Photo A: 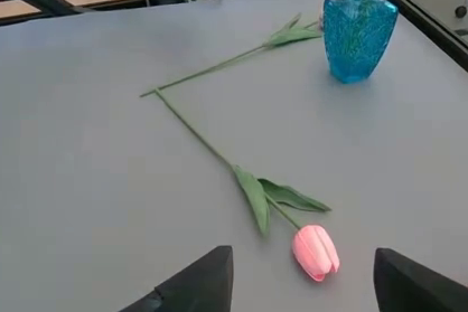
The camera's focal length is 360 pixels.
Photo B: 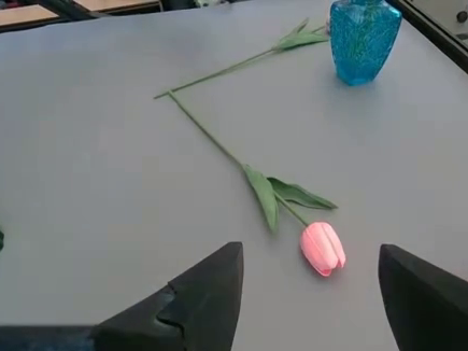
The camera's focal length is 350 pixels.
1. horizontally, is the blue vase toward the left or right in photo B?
Right.
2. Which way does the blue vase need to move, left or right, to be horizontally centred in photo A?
Left.
